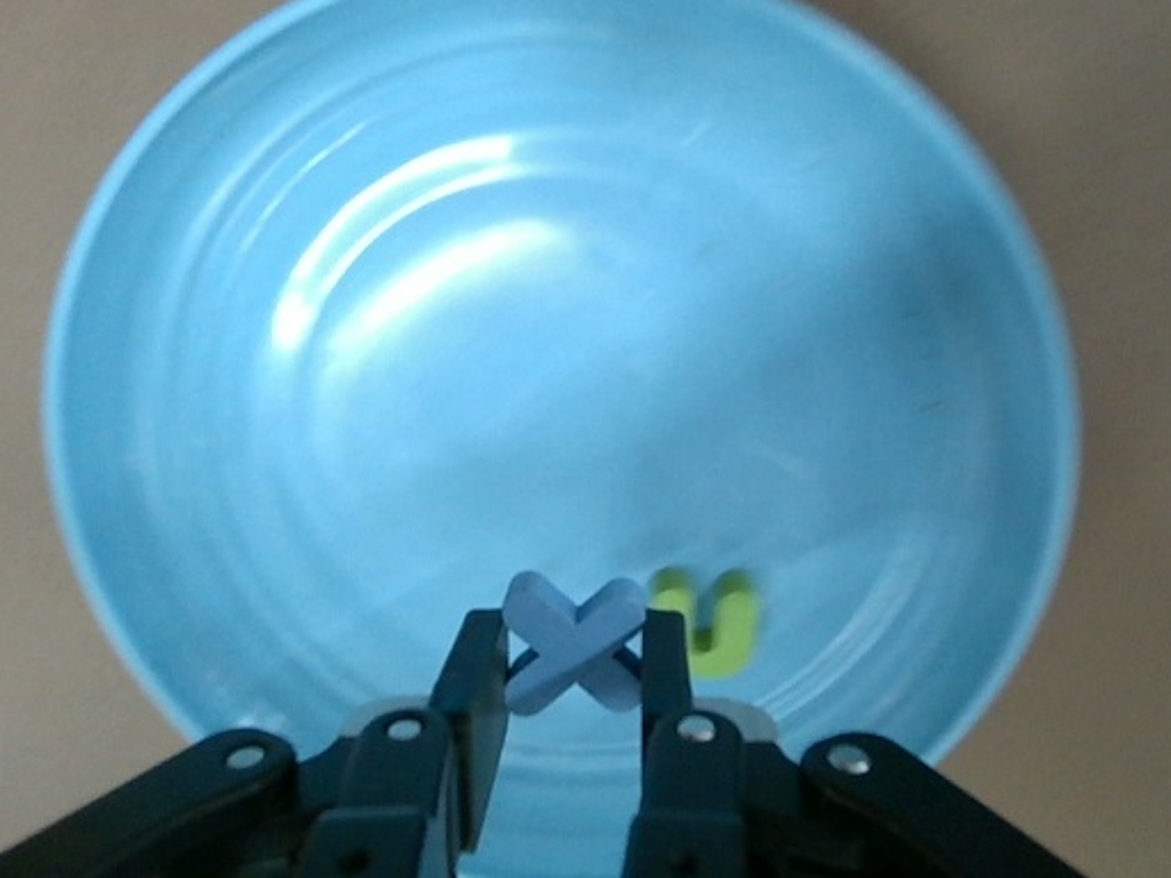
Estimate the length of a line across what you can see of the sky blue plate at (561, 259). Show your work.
Physical span ≈ 19.0 cm
Edge pixels: (51, 344), (1069, 352)
Apparent span = √((1069 - 51)² + (352 - 344)²) = 1018 px
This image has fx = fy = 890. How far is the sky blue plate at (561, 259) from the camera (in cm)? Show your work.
Depth = focal length × physical span / apparent span = 890 × 19.0 / 1018 = 16.6 cm
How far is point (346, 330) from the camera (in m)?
0.188
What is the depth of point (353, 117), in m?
0.172
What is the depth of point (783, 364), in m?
0.184
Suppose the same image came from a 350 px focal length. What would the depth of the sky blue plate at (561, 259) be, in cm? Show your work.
Depth = focal length × physical span / apparent span = 350 × 19.0 / 1018 = 6.5 cm
